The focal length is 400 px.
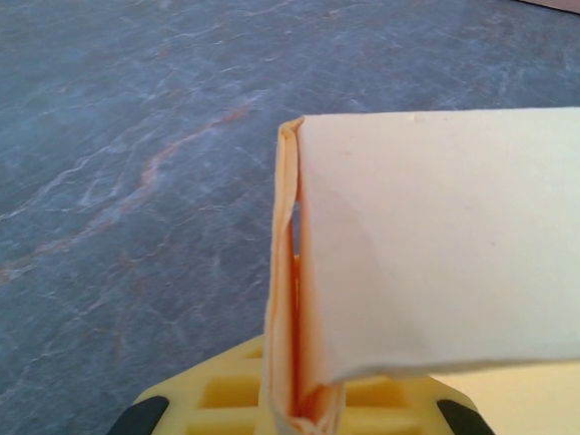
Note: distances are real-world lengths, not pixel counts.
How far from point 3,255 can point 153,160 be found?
76 millimetres

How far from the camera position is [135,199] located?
18.3 cm

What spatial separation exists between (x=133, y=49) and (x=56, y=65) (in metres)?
0.050

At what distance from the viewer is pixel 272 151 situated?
0.679 feet

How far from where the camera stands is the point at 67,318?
146 millimetres

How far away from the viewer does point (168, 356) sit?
138mm

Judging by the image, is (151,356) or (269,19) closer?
(151,356)

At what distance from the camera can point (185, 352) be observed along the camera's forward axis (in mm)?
139

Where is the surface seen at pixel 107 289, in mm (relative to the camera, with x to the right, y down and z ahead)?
(-71, 28, 154)

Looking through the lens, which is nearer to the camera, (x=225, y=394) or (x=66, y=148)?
(x=225, y=394)

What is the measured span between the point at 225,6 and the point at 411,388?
334mm

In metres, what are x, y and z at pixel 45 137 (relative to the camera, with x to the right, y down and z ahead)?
(-0.130, -0.042, 0.209)

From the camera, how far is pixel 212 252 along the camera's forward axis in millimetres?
166

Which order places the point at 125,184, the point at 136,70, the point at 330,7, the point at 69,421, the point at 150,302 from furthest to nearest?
the point at 330,7 > the point at 136,70 > the point at 125,184 > the point at 150,302 > the point at 69,421

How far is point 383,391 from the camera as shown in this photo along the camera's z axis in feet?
0.234

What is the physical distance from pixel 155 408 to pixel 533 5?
43.6 cm

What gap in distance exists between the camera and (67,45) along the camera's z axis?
0.891ft

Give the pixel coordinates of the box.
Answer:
(462, 240)
